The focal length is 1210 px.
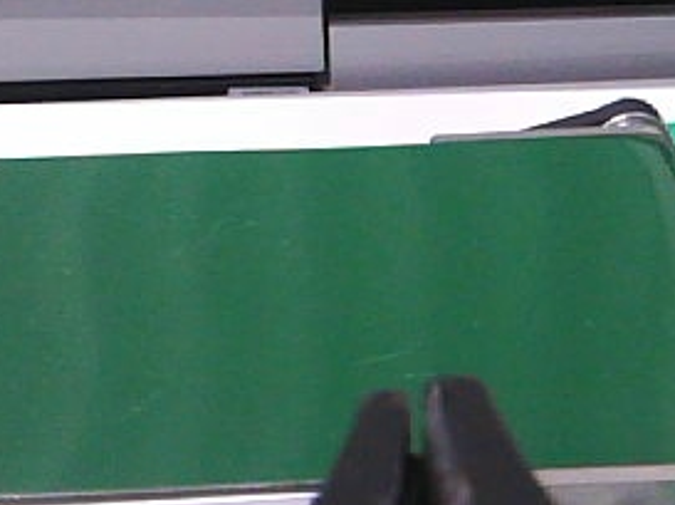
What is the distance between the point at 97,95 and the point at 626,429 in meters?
0.38

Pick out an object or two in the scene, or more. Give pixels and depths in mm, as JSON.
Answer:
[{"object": "green belt", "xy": [149, 328], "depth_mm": 315}]

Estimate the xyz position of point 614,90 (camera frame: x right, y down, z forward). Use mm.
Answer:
(131, -76, 565)

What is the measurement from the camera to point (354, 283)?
0.33 meters

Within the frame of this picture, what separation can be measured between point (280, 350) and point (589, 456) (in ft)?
0.27

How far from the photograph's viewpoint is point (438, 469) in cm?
9.6

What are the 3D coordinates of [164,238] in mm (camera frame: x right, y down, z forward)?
(-49, -4, 347)

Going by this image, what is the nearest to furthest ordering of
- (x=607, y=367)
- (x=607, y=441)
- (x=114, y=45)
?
(x=607, y=441) < (x=607, y=367) < (x=114, y=45)

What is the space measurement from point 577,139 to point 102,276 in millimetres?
153

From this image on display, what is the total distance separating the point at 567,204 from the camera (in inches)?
13.85

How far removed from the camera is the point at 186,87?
22.99 inches

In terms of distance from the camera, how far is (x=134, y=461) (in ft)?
0.91

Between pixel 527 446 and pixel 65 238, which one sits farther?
pixel 65 238

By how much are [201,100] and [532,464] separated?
34.7 cm

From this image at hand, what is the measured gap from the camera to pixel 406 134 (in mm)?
538

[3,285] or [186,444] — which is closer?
[186,444]

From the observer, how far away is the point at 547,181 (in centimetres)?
36.3

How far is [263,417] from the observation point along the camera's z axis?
0.28 meters
